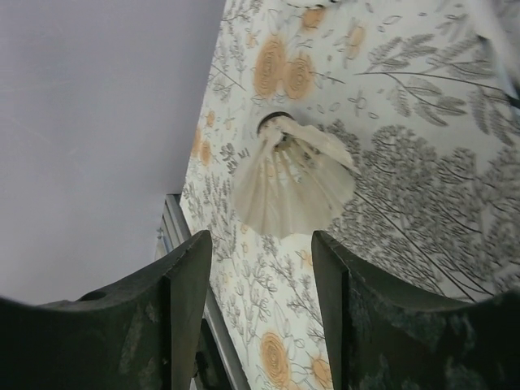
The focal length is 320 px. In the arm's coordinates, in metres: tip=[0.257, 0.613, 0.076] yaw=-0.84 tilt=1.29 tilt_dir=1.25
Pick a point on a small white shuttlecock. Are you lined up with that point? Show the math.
Small white shuttlecock: pixel (295, 183)
Spot straight below the gripper: (345, 238)
Offset right in the image ≈ -0.035 m
Offset up in the image ≈ 0.036 m
Image right, in the arm's axes = (cos(yaw), sin(yaw)) = (cos(-0.84), sin(-0.84)) = (0.667, -0.745)
Image up, in the arm's axes = (-sin(yaw), cos(yaw)) = (0.745, 0.667)
Move = offset right × image right + offset up × image up = -0.035 × (0.667, -0.745) + 0.036 × (0.745, 0.667) = (0.003, 0.050) m
Goal = tip + move = (0.257, 0.613) + (0.003, 0.050) = (0.260, 0.663) m
Distance to move = √(0.003² + 0.050²) = 0.050 m
Lined up (within 0.02 m)? 0.050 ≥ 0.02, so no
